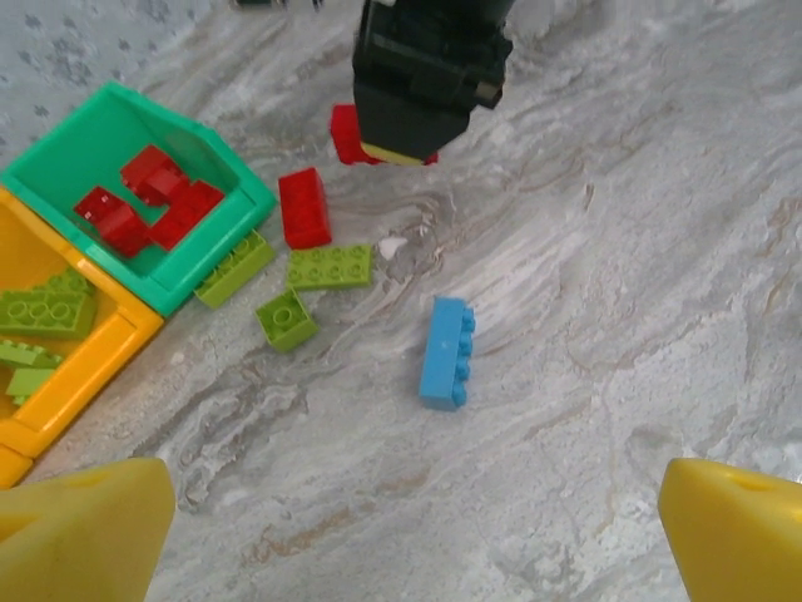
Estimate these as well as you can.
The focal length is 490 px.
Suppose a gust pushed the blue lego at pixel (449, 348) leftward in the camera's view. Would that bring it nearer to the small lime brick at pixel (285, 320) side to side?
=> yes
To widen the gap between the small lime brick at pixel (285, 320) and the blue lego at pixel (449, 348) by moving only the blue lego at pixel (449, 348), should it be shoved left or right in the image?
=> right
